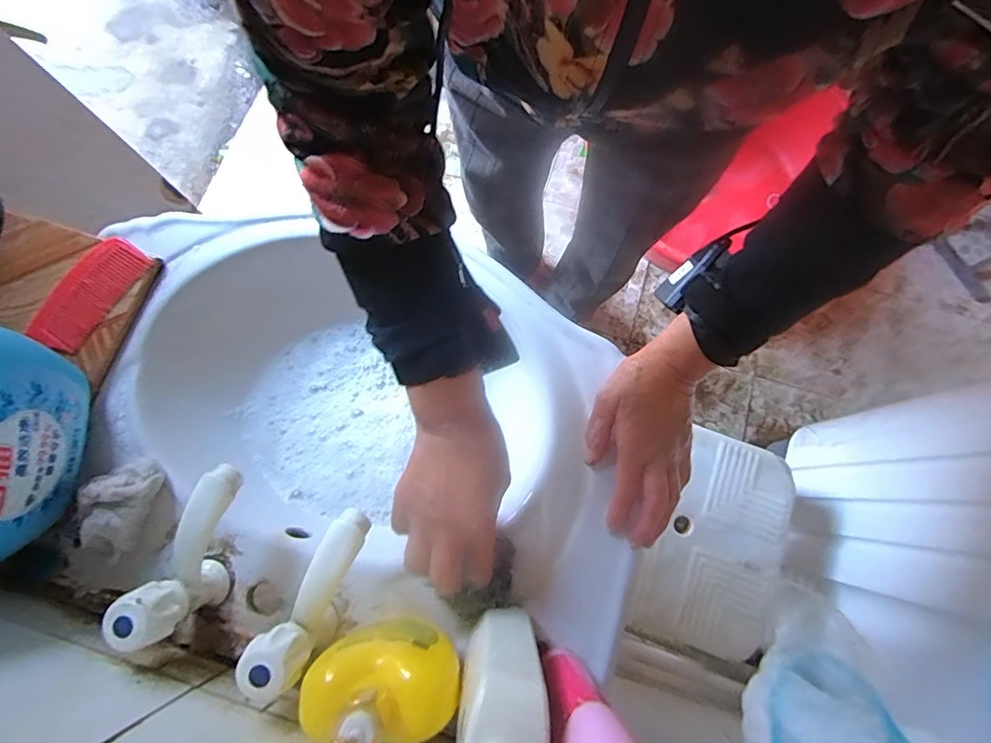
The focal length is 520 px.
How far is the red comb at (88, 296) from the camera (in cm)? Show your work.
Edge pixels: (132, 244), (44, 346)
Physical size ≈ 12.4 cm
Apparent size = √((132 - 44)² + (346 - 244)²) = 135 px
Depth = focal length × physical size / apparent size = 520 × 12.4 / 135 = 47.8 cm
